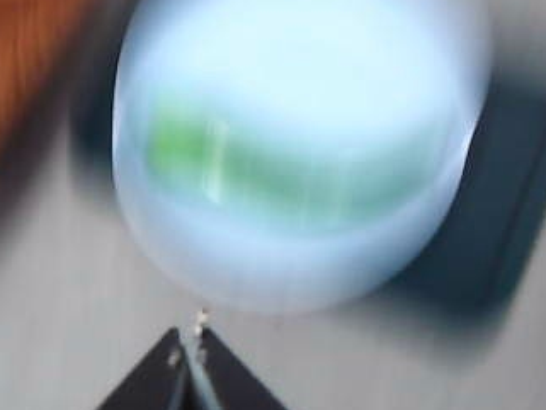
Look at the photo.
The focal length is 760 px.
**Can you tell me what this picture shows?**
A blurry close view of a rounded, pale, shiny object with a green band inside or on it, above a grey surface with dark shapes behind it and dark gripper tips at the bottom edge.

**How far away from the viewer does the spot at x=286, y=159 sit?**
44.3 cm

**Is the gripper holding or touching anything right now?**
Nothing that can be clearly seen.

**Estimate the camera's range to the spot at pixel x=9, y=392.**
41.7 cm

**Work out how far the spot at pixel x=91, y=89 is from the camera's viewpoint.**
47.5 cm

